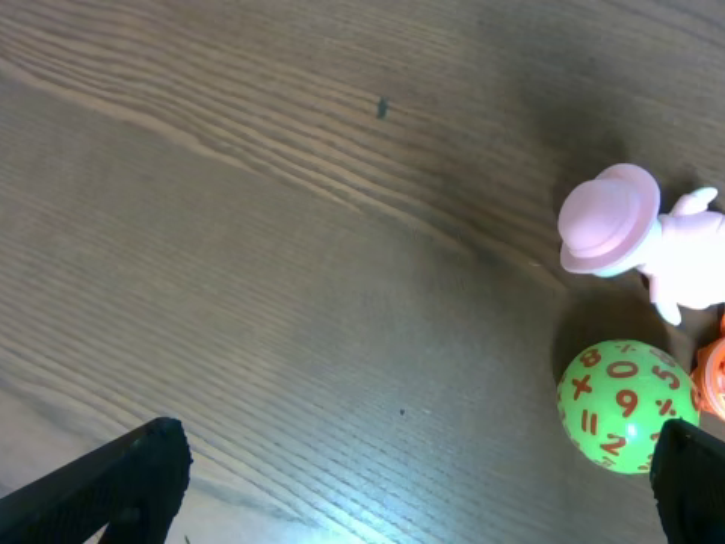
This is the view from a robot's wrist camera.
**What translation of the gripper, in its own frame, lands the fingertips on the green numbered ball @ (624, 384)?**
Move the gripper 0.100 metres right, 0.074 metres down and 0.110 metres forward.

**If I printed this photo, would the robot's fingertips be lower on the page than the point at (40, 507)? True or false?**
False.

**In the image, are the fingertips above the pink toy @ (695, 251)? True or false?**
False.

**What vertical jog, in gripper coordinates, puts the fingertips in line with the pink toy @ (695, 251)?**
The up/down move of the end effector in its own frame that lines it up with the pink toy @ (695, 251) is 0.031 metres down.

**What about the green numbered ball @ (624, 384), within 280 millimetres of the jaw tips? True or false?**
True

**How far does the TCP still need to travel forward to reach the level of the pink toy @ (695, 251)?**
Around 0.166 metres forward.

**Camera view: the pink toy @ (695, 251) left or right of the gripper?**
Right.

